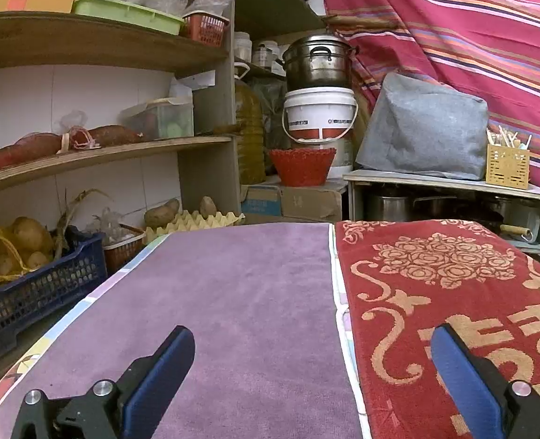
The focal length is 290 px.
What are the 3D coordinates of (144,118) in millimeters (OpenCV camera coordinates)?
(-352, -282, 715)

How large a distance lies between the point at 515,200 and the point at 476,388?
1.052 meters

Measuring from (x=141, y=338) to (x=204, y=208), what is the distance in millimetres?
696

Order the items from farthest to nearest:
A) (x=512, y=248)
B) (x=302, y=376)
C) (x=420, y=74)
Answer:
(x=420, y=74) > (x=512, y=248) > (x=302, y=376)

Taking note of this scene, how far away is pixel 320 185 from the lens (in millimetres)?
942

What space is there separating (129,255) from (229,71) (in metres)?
0.643

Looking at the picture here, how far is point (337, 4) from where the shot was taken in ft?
3.655

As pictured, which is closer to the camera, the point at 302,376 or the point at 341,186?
the point at 302,376

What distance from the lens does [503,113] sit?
842 mm

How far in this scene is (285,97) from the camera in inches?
44.31

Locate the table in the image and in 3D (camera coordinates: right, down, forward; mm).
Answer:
(255,324), at (-17, 106, 281)

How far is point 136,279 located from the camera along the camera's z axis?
16.31 inches

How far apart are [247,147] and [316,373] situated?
95.9cm

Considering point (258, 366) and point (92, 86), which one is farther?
point (92, 86)

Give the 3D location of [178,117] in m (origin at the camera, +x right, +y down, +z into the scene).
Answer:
(-0.268, -0.293, 0.771)

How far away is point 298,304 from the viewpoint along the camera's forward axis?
30.9cm

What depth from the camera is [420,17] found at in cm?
91.1

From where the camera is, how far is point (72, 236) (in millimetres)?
611
